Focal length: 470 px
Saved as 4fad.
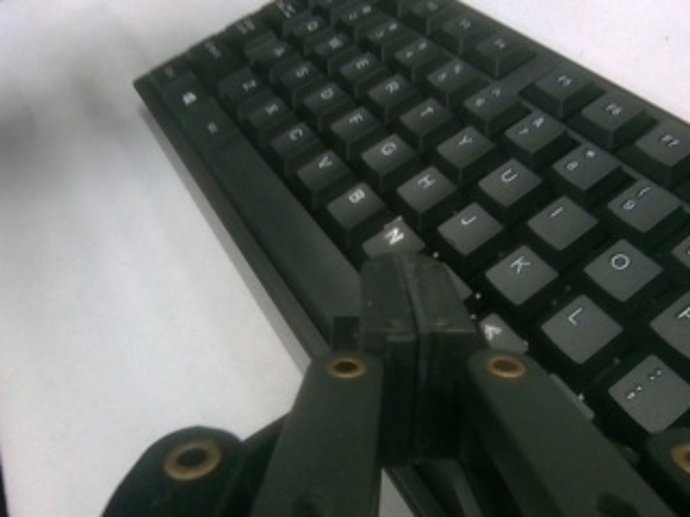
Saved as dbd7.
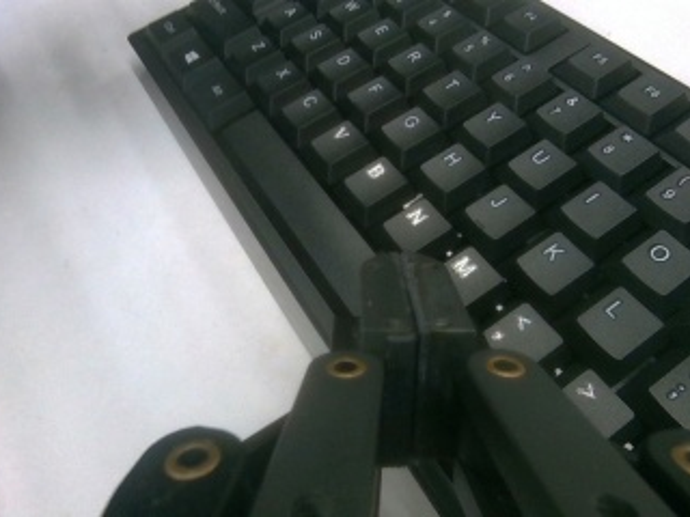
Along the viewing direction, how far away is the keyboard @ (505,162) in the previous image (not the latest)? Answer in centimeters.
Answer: 13.9cm
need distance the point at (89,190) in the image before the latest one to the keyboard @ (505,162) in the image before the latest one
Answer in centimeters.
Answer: 16.4cm
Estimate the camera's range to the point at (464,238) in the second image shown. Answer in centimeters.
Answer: 12.1cm
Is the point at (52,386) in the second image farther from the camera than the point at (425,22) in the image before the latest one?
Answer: nope
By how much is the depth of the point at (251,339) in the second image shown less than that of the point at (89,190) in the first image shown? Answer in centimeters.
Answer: 6.3cm
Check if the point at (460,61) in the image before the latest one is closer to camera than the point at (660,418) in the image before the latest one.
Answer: nope
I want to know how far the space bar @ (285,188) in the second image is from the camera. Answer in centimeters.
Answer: 13.5cm
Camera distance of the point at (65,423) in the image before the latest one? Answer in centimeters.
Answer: 14.2cm
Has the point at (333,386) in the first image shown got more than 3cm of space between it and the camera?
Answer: yep
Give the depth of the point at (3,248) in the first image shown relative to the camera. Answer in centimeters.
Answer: 18.7cm
